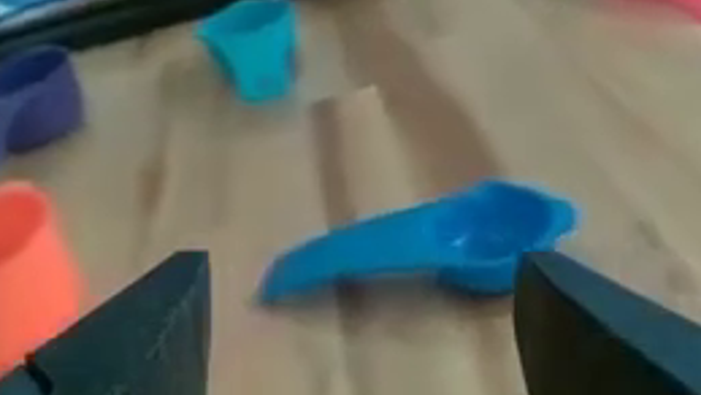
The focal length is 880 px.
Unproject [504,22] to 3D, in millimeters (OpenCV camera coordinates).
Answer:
(99, -114, 570)

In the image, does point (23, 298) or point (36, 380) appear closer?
point (36, 380)

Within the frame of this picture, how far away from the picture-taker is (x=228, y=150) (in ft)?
1.685

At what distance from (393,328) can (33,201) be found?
170 millimetres

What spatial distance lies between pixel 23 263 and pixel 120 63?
1.186 feet

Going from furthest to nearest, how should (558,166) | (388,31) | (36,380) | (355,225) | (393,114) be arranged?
(388,31) > (393,114) > (558,166) > (355,225) > (36,380)

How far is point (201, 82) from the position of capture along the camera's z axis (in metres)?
0.608

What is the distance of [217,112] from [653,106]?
264 millimetres

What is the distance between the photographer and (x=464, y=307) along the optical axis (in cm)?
35.0

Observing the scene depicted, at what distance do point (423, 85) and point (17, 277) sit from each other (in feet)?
0.873

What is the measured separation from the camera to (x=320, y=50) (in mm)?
604

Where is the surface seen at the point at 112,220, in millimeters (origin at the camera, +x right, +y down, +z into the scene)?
(-130, 12, 473)

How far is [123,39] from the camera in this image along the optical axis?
73.3 cm

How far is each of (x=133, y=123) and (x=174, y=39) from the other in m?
0.149

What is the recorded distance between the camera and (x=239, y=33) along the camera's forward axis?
0.606 meters

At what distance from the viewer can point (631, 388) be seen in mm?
80

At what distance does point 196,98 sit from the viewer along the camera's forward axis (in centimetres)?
58.7

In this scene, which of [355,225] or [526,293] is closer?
[526,293]

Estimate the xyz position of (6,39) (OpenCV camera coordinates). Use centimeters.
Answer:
(-30.7, -14.1, 75.6)

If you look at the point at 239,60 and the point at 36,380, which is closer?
the point at 36,380

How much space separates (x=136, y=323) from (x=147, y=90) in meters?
0.563

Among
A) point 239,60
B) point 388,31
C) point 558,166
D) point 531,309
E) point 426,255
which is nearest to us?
point 531,309

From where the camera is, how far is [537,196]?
360 millimetres
